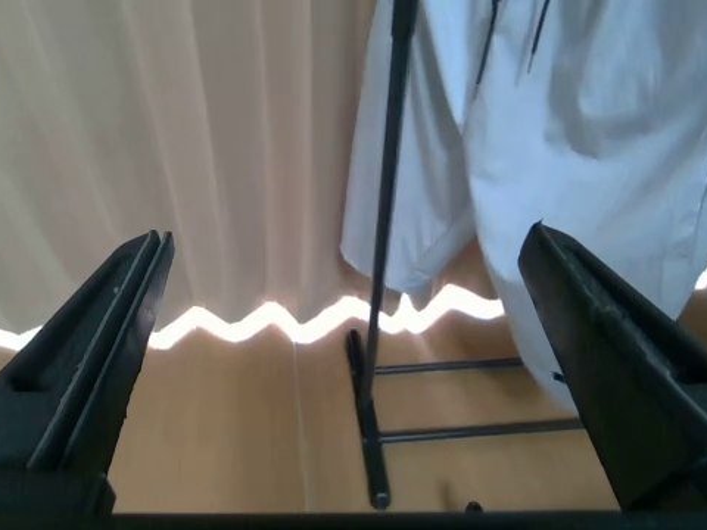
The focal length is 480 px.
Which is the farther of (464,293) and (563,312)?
(464,293)

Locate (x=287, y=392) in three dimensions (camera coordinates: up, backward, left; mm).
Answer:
(-266, -992, 139)

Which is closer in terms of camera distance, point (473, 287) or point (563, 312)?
point (563, 312)

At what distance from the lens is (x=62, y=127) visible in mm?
722

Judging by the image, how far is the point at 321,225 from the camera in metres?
0.94

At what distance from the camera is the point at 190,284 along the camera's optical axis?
989 mm

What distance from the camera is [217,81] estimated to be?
2.368ft

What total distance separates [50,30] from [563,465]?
1125 millimetres

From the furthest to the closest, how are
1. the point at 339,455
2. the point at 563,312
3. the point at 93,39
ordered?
the point at 339,455, the point at 93,39, the point at 563,312

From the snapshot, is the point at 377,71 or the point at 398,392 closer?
the point at 377,71

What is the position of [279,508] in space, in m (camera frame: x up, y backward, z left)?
(-0.437, -0.842, 0.134)

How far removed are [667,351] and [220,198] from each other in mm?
811

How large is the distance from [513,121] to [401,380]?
61.8 centimetres

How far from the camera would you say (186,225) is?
0.89m

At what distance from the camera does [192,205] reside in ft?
2.82

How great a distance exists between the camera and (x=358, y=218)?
89.8 centimetres

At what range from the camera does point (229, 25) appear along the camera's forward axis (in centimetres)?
67.1

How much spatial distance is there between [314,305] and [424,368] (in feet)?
0.91

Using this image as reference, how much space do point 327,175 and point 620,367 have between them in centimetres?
75.7

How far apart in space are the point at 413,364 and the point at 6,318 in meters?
0.89

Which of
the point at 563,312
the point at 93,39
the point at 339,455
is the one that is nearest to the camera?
the point at 563,312

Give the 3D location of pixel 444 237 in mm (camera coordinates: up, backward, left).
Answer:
(49, -860, -157)

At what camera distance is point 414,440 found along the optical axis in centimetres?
93.4
